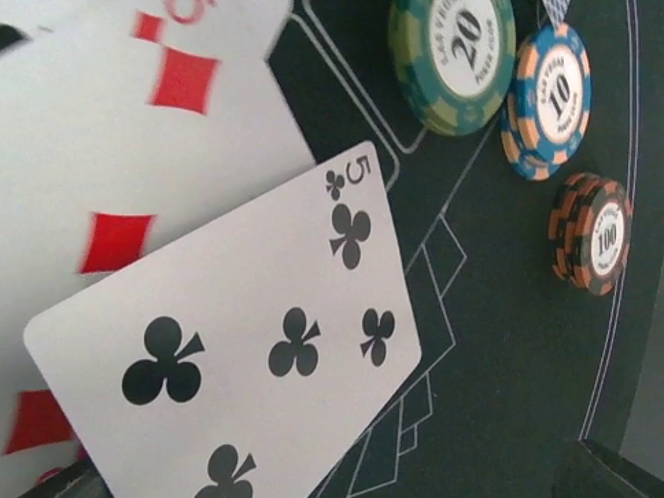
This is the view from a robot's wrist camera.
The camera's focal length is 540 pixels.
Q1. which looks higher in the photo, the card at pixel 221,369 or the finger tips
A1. the card at pixel 221,369

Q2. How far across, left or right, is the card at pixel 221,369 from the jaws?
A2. 2.3 centimeters to the left

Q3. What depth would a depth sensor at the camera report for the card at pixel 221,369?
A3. 9.4 centimeters

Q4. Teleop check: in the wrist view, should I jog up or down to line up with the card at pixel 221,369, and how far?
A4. 1.7 centimeters up

